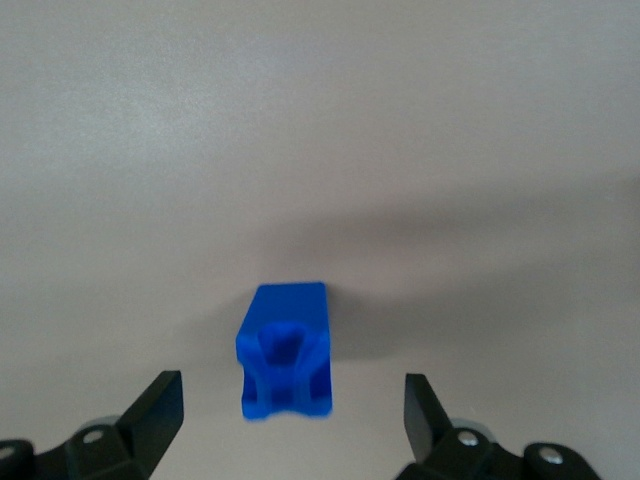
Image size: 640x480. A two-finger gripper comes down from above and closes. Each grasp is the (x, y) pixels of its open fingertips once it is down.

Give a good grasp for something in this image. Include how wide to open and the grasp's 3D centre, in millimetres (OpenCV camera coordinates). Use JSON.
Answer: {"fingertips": [[224, 357], [350, 347]], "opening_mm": 68, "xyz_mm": [-20, 60, 206]}

